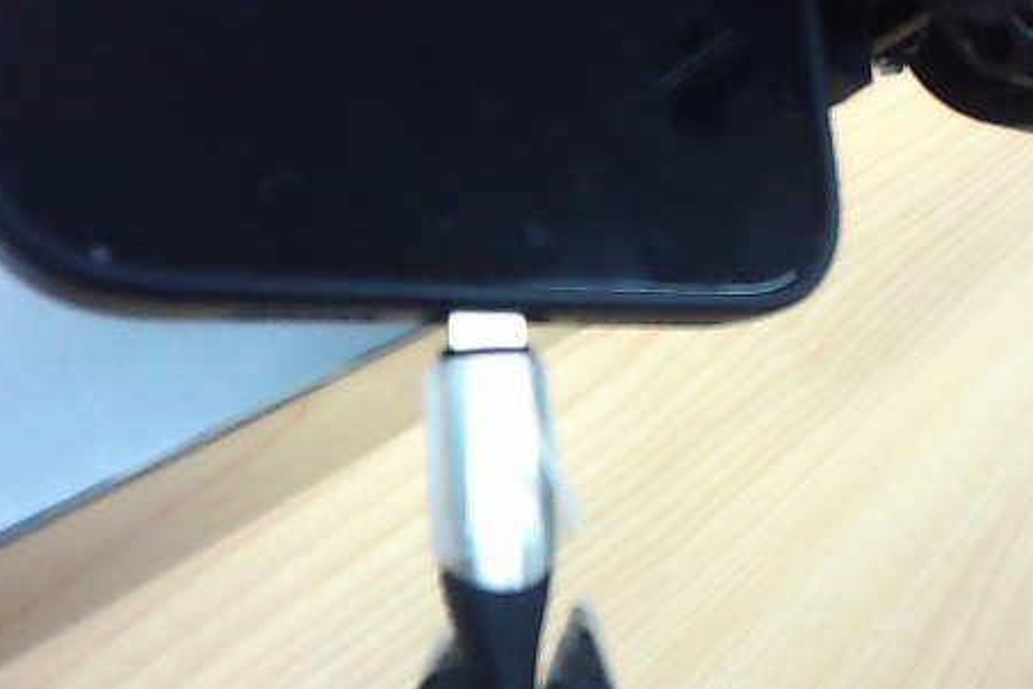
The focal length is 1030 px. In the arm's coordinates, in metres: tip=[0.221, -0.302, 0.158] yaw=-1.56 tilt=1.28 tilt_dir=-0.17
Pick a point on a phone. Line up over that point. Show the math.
Phone: at (343, 21)
Going straight down, the gripper lands at: (522, 645)
Gap right in the image ~ -0.036 m
Gap up in the image ~ 0.035 m
Image right, in the arm's axes = (cos(yaw), sin(yaw)) = (cos(-1.56), sin(-1.56)) = (0.011, -1.000)
Image up, in the arm's axes = (-sin(yaw), cos(yaw)) = (1.000, 0.011)
Move = gap right * image right + gap up * image up = -0.036 * (0.011, -1.000) + 0.035 * (1.000, 0.011) = (0.035, 0.036) m
Goal = tip + move = (0.221, -0.302) + (0.035, 0.036) = (0.256, -0.266) m
Length of the move = sqrt(0.035**2 + 0.036**2) = 0.050 m
Lined up before moving (within 0.02 m)? 0.050 >= 0.02, so no
